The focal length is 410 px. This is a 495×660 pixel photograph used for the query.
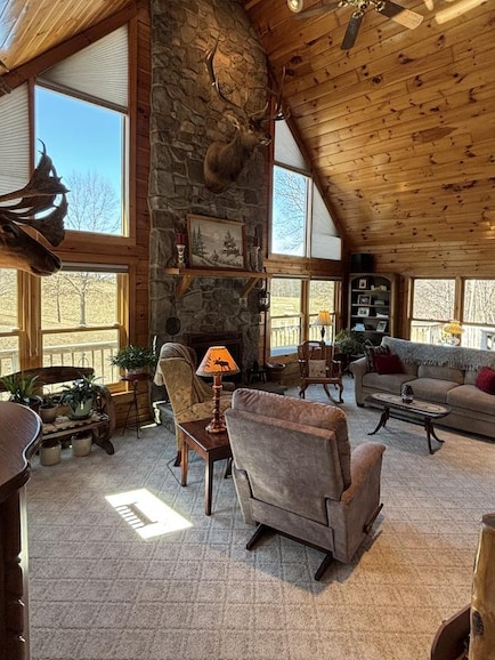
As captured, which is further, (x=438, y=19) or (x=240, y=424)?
(x=438, y=19)

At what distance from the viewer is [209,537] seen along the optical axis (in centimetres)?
295

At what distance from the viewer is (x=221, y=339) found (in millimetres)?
5825

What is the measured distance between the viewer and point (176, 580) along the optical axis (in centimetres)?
253

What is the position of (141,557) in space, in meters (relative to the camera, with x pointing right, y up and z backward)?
(-0.67, -1.44, -2.75)

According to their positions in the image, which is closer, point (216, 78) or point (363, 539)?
point (363, 539)

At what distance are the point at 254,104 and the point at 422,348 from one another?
453 cm

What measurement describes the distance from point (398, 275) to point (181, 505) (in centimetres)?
609

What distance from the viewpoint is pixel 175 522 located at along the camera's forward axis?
313 cm

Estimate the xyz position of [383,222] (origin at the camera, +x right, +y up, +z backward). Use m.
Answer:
(2.50, 1.99, -7.27)

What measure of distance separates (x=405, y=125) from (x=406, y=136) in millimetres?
175

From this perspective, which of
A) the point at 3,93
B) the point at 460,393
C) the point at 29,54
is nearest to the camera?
the point at 3,93

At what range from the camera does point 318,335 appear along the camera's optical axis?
813cm

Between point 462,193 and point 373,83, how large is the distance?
2.08 metres

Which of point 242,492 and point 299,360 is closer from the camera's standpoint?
point 242,492

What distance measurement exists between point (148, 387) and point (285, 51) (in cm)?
526

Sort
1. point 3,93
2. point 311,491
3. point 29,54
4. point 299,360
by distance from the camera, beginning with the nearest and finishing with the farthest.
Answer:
point 3,93, point 311,491, point 29,54, point 299,360

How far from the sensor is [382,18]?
464cm

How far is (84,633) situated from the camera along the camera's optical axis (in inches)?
85.8

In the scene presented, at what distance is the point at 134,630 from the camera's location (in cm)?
219

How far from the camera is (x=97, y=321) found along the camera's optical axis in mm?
4951

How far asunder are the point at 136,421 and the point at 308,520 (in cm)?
314

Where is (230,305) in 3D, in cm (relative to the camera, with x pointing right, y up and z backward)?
(-23, 38, -602)
